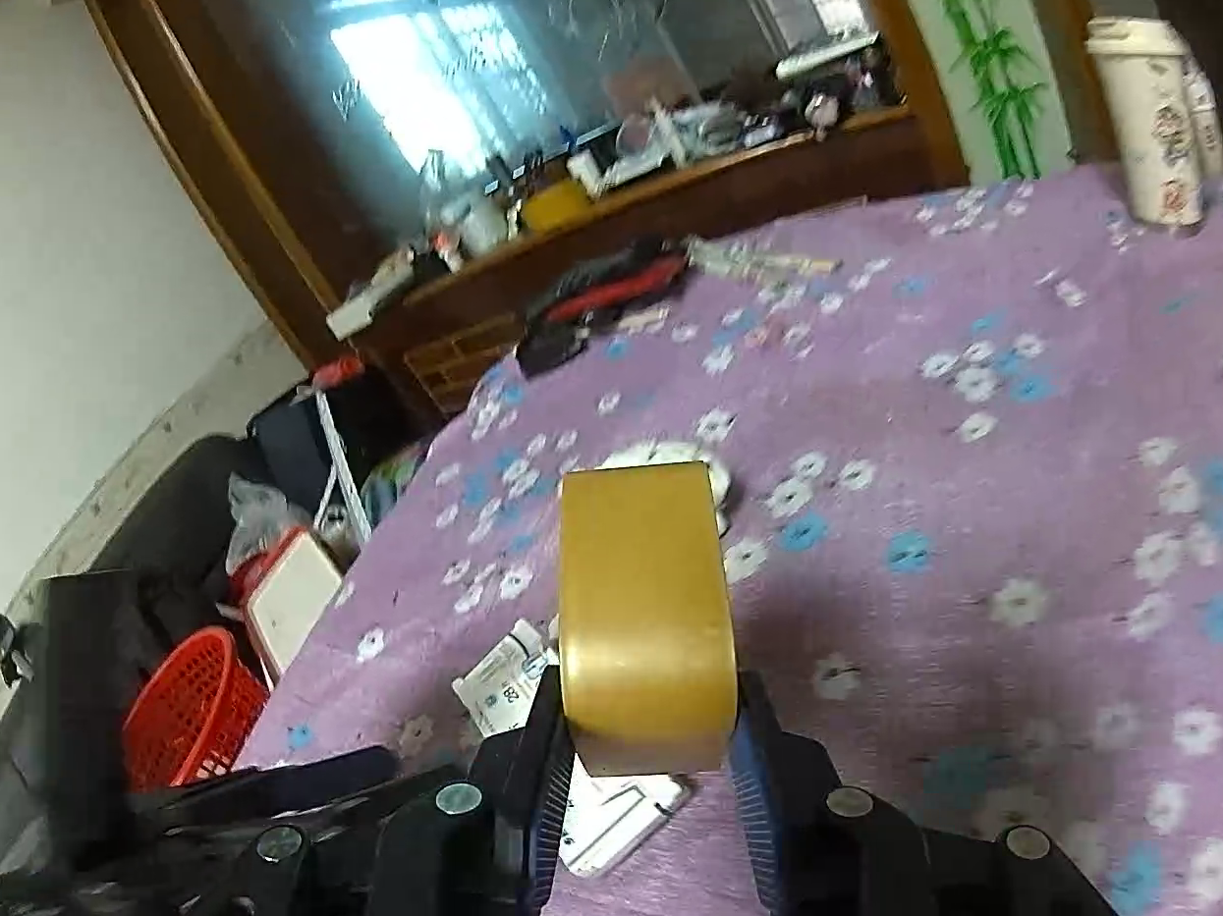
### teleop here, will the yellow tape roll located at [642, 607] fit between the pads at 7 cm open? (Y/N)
Y

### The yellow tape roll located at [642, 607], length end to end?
6.4 cm

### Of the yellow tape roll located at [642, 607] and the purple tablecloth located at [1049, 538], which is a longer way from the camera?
The purple tablecloth

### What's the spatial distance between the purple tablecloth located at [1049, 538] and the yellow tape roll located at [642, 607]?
20.1 cm

